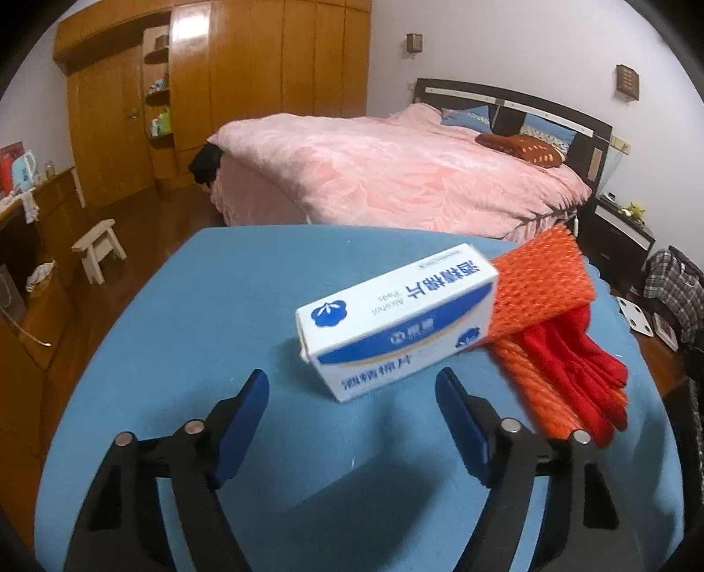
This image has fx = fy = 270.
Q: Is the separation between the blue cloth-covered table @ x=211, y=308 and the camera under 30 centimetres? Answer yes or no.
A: yes
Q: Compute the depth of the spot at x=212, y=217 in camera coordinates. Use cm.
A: 157.9 centimetres
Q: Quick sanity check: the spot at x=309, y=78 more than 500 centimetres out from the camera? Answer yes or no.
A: no
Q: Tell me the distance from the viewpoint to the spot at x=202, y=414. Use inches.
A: 5.5 inches
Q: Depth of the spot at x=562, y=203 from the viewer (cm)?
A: 81.1 centimetres
